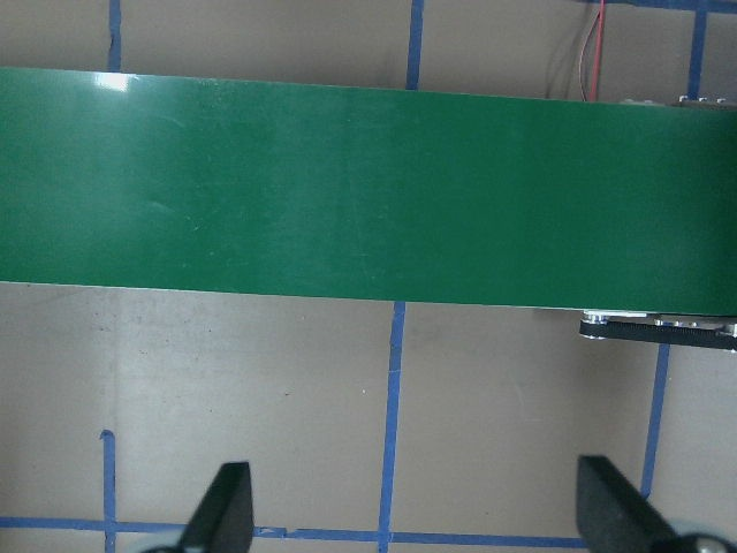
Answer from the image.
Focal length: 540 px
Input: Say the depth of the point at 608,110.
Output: Around 37.4 cm.
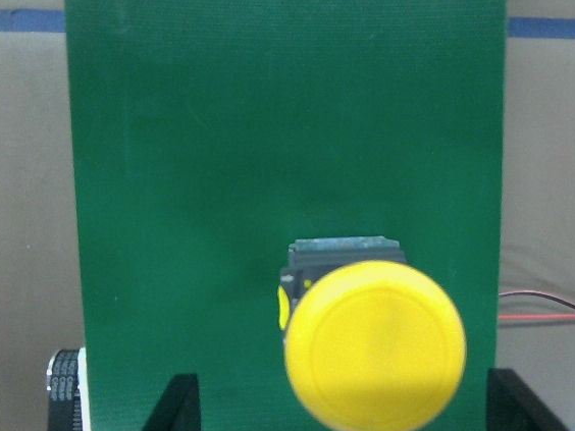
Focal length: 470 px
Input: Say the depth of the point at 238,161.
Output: Around 16.4 cm.
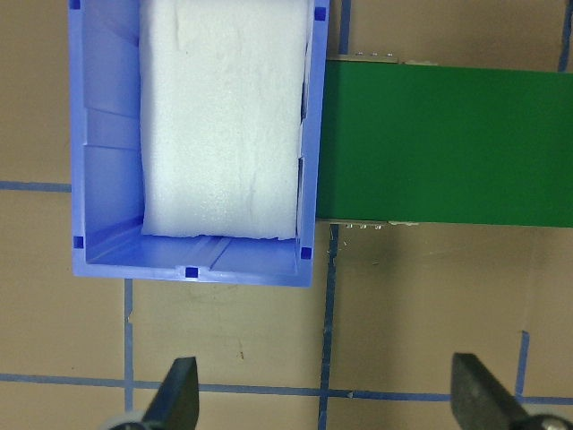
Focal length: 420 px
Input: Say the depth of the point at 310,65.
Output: Around 33.0 cm.
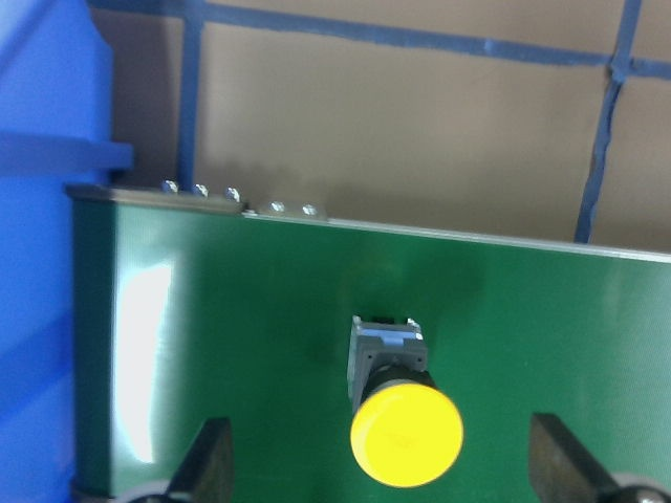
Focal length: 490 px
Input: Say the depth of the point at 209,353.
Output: Around 23.0 cm.
